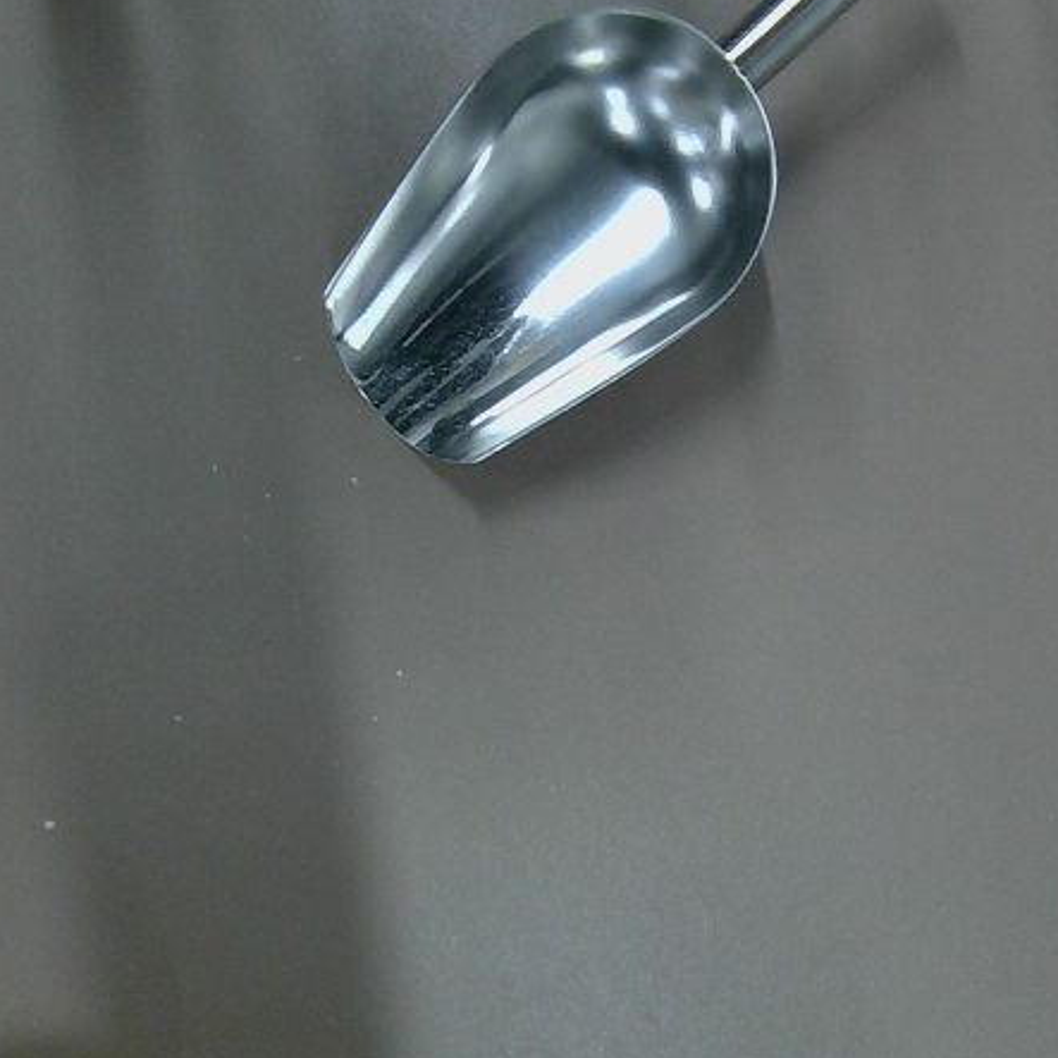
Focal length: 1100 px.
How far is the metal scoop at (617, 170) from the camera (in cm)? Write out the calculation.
True span ≈ 9.6 cm
Opposite edges: (501, 54), (737, 291)
Apparent span = sqrt((737 - 501)^2 + (291 - 54)^2) = 334 px
Depth = focal length * true span / apparent span = 1100 * 9.6 / 334 = 31.6 cm
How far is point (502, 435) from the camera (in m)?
0.339
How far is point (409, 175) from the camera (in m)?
0.328
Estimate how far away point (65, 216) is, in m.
0.348
